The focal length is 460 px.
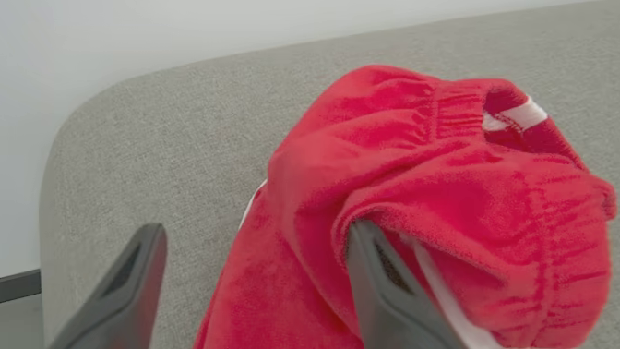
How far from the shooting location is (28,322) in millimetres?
467

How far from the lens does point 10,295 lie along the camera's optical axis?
0.487 m

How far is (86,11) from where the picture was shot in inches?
14.21

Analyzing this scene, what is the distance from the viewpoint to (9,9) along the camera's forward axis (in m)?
0.336

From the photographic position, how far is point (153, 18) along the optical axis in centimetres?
38.6

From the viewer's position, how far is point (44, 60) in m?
0.377

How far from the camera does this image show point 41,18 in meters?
0.351

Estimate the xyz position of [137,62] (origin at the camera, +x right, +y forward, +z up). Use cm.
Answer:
(-15.8, 41.0, 10.5)

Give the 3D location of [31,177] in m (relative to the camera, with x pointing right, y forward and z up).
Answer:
(-0.307, 0.462, -0.001)

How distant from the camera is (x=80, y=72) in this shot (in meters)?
0.397

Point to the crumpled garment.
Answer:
(341, 306)
